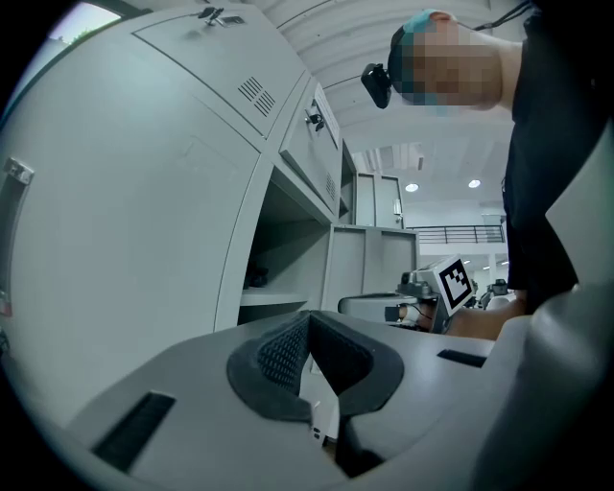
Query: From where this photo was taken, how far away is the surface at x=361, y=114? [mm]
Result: 1219 mm
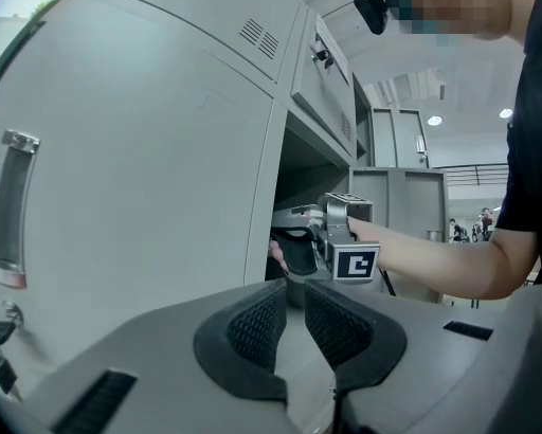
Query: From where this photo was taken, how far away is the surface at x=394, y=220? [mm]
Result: 313 mm
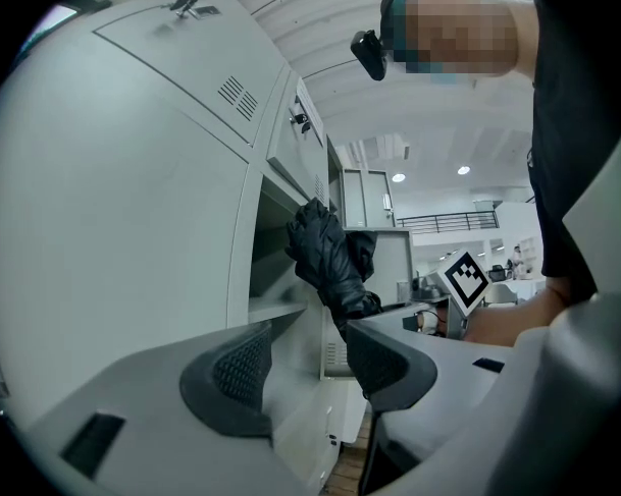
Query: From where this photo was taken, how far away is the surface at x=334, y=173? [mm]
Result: 815 mm
